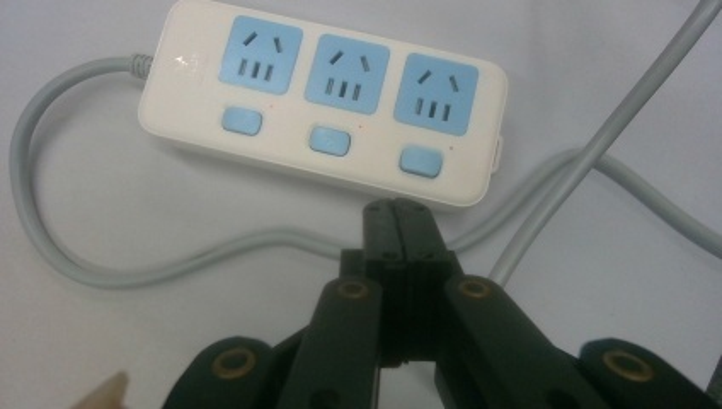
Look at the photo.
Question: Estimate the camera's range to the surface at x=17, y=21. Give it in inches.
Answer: 8.1

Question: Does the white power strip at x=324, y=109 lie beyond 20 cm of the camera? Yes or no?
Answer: No.

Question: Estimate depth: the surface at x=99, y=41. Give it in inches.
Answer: 8.0

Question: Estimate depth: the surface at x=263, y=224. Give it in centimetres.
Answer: 19.4

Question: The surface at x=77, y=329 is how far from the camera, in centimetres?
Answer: 18.9

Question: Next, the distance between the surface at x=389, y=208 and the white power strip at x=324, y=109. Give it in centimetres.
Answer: 7.0

